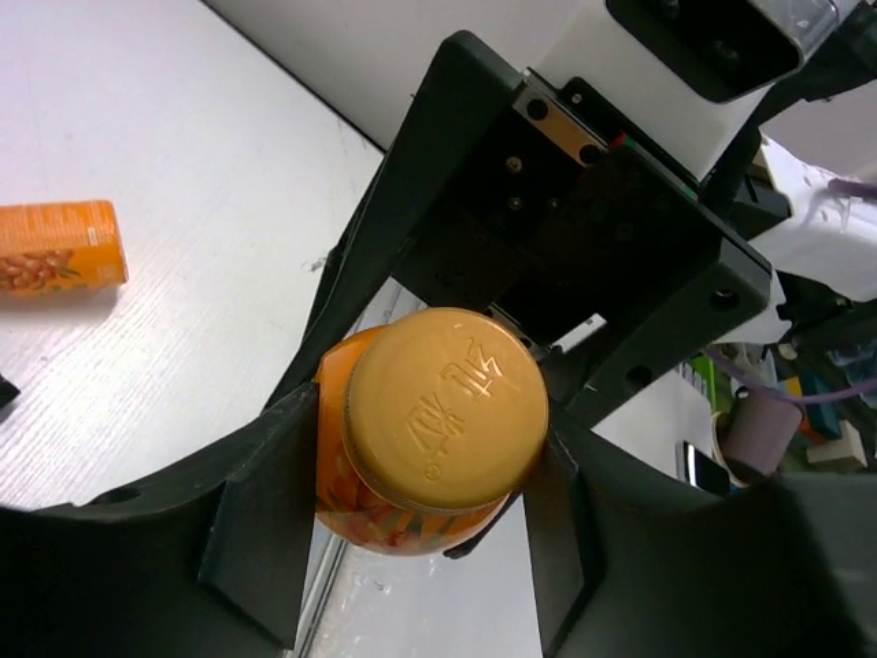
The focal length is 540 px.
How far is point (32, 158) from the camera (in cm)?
42.1
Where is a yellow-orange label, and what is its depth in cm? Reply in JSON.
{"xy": [56, 246], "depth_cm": 35.4}
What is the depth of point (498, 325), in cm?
11.7
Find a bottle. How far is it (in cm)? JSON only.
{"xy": [433, 398], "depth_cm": 10.8}
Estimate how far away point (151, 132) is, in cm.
49.5
